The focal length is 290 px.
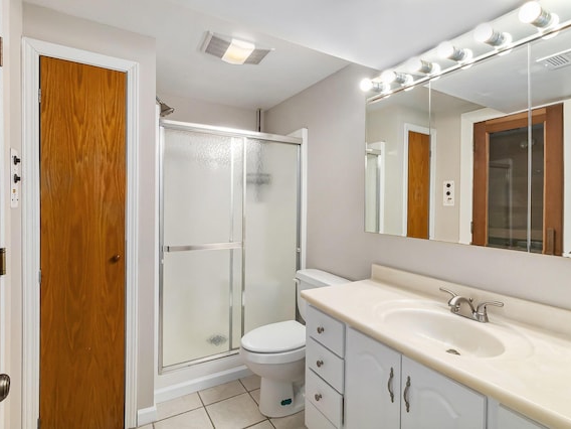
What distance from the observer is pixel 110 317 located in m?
1.63

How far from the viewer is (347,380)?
4.12 feet

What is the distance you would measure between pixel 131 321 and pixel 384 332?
1424mm

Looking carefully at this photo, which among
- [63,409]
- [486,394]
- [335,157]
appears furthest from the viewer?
[335,157]

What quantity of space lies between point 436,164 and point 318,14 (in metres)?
0.91

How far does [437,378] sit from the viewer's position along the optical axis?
897 millimetres

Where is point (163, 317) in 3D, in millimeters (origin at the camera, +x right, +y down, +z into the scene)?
(-848, 715, 1993)

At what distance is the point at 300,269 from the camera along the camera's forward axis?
2.49m

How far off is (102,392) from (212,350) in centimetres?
76

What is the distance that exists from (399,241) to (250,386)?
152cm

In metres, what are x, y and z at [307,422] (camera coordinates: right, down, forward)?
(0.11, 1.11, 1.54)

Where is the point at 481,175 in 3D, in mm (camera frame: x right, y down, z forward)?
(888, -176, 1311)

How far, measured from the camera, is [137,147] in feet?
5.46

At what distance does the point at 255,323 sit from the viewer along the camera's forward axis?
7.80 ft

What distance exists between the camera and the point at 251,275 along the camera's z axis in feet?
7.72

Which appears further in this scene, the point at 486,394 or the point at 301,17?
the point at 301,17

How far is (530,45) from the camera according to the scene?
115 cm

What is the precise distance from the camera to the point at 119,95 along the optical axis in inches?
64.0

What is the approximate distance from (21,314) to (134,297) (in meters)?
0.50

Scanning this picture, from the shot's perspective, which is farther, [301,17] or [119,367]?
[119,367]

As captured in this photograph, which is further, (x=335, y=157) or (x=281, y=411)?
(x=335, y=157)

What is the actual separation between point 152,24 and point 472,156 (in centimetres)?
181

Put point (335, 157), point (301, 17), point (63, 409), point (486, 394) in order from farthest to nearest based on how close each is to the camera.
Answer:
point (335, 157) → point (63, 409) → point (301, 17) → point (486, 394)
